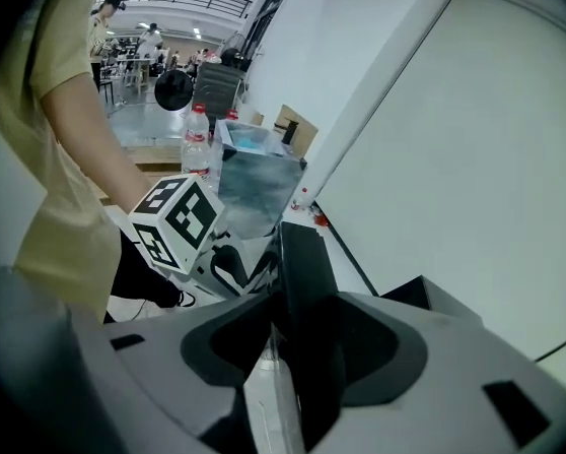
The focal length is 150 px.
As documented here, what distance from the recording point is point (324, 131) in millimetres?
794

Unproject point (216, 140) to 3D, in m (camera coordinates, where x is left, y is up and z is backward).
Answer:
(0.419, 0.519, -0.838)

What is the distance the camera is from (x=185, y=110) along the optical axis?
74.54 inches

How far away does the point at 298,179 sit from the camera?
39.24 inches

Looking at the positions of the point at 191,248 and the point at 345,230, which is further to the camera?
the point at 345,230

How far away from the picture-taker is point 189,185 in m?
0.133

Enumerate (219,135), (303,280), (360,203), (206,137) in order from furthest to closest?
(206,137) > (360,203) > (219,135) > (303,280)

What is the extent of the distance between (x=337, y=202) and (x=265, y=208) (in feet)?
1.712

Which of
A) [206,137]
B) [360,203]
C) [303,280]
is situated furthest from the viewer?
[206,137]

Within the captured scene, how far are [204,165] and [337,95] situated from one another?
112.2cm

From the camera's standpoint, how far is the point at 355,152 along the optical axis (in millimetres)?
842

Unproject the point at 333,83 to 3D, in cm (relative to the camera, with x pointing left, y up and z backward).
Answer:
(-27.7, 86.0, -67.3)

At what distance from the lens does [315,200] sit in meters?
1.207

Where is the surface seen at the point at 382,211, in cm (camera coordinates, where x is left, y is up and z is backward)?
(-55.8, 8.2, -74.9)

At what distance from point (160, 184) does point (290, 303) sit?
0.182 m

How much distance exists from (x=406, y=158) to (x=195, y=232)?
91.0cm

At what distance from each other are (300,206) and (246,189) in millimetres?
474

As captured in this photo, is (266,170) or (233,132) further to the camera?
(233,132)

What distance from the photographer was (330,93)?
70.8 centimetres

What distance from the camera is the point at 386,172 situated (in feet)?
2.280

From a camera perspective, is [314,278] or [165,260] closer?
[314,278]

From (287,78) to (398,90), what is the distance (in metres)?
0.994

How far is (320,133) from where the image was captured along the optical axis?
82.4 centimetres
